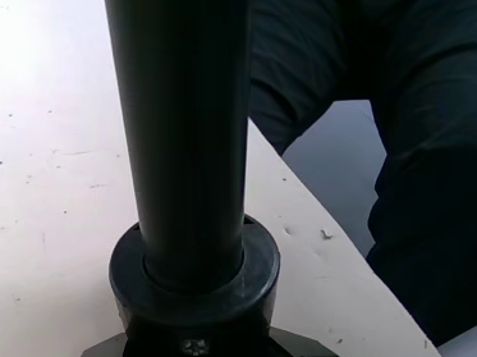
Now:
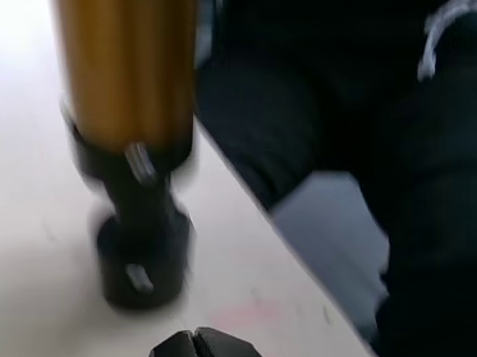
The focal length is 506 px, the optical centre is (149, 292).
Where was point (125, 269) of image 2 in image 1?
moved
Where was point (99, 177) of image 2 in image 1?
moved
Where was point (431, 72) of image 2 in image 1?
out of view
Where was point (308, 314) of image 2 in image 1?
[306, 237]
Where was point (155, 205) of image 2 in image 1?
moved
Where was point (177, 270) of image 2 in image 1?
moved
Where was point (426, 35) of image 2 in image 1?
out of view
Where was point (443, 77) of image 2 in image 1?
out of view
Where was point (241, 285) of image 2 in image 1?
hidden
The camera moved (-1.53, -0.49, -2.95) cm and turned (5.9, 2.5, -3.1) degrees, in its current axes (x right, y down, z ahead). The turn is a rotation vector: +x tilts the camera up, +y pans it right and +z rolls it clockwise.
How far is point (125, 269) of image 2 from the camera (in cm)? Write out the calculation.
Same point in image 1: it moved, so can't triangulate
Depth by eye ~ 13.2 cm
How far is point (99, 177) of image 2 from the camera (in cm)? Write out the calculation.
Same point in image 1: it moved, so can't triangulate
Depth by eye ~ 10.9 cm
